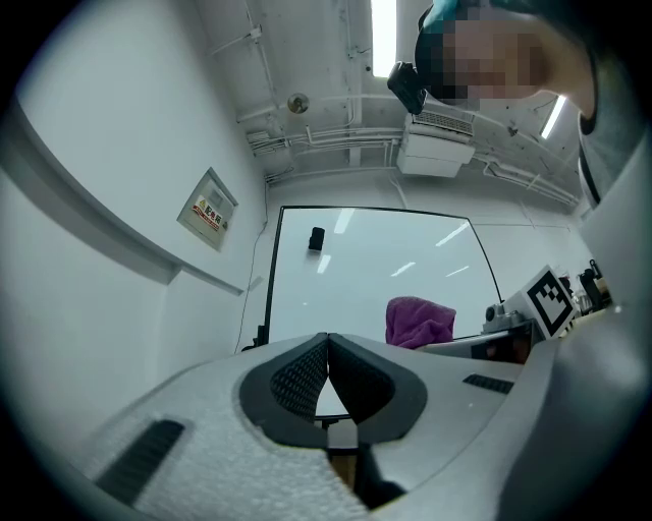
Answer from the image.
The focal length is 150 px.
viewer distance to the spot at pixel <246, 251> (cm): 148
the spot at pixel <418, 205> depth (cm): 167
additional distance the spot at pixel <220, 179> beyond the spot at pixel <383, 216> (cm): 33
